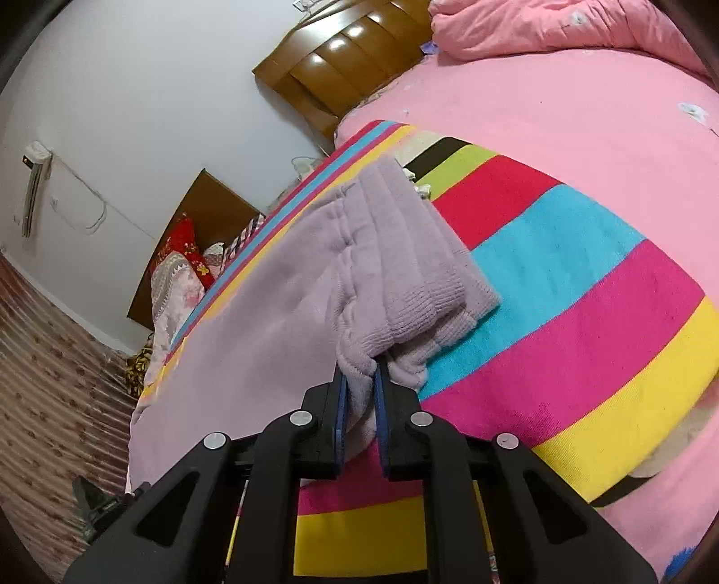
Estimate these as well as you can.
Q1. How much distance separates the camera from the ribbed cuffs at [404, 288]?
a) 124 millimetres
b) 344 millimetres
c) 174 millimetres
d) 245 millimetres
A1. a

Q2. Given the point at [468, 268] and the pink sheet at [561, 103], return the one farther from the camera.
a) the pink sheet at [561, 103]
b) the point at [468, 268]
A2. a

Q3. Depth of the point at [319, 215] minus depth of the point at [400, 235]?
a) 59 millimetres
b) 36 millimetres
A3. a

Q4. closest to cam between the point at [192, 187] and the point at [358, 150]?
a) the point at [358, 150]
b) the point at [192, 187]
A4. a

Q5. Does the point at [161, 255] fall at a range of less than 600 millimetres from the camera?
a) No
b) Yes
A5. a

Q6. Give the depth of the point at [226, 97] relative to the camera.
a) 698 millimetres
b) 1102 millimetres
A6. b

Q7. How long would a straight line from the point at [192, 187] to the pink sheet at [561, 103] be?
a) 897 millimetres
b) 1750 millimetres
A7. b

